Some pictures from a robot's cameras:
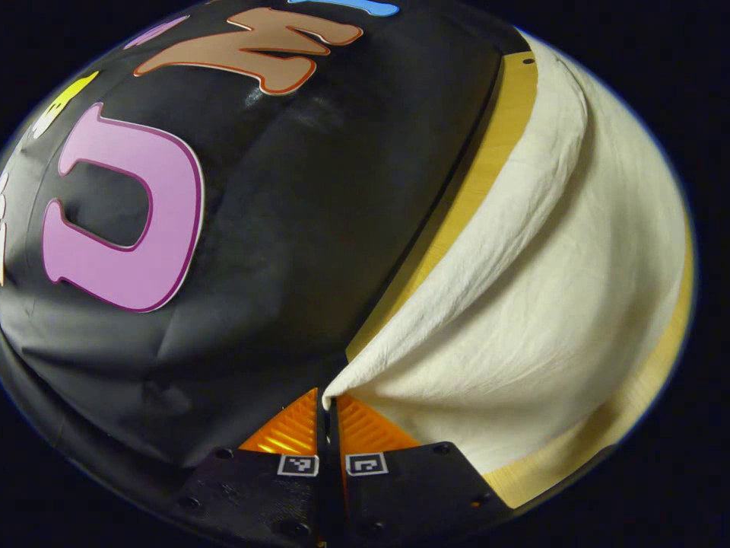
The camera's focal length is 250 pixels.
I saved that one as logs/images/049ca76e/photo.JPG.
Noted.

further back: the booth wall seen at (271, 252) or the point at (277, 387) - the point at (277, 387)
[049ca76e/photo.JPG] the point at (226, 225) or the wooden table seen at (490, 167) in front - the point at (226, 225)
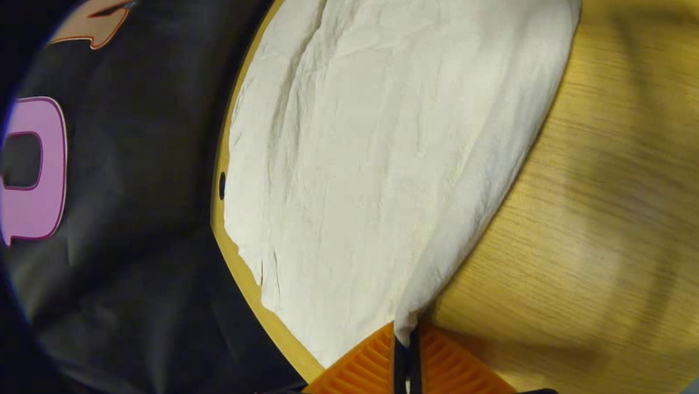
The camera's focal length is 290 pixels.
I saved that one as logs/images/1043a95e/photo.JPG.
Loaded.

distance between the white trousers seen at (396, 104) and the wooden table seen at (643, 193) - 12.7 cm
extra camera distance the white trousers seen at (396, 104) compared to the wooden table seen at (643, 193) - 9.1 cm
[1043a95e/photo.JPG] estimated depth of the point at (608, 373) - 5.2 cm
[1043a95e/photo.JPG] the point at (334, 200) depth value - 18.6 cm
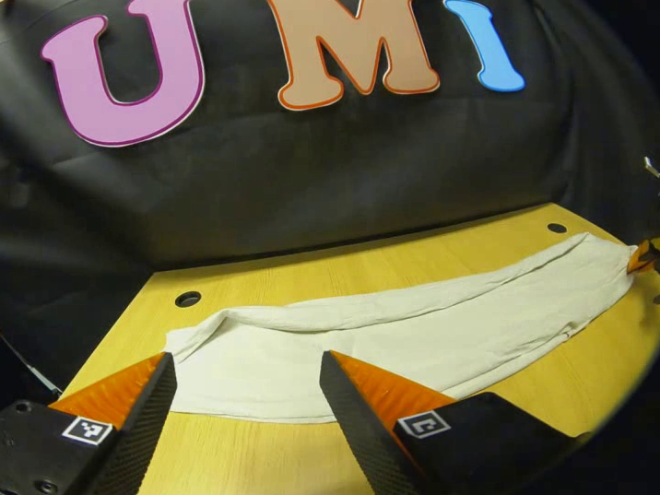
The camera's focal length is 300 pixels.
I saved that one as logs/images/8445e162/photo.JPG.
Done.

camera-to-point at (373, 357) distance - 34.3 cm
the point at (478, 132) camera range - 51.5 cm
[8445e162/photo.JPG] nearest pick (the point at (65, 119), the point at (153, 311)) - the point at (65, 119)
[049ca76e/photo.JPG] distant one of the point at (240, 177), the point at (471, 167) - the point at (471, 167)
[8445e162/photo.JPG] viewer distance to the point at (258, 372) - 32.9 cm
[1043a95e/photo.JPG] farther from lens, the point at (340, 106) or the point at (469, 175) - the point at (340, 106)
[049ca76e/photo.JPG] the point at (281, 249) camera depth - 31.3 cm
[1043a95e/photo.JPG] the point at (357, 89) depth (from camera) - 17.3 cm
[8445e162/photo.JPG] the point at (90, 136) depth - 33.0 cm
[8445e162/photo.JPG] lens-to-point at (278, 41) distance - 34.5 cm
